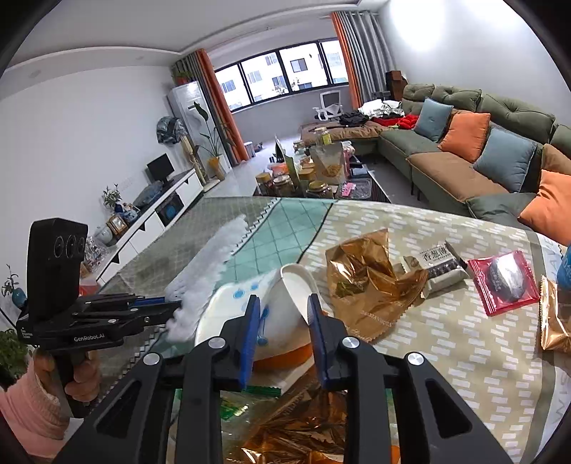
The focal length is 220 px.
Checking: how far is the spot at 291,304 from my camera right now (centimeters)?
11.8 cm
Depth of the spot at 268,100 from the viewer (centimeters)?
377.0 cm
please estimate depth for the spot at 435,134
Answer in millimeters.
1317 mm
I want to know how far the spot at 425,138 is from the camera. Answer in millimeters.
1398 mm
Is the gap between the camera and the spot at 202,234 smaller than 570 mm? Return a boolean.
True
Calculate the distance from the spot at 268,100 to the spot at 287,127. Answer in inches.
28.0 in
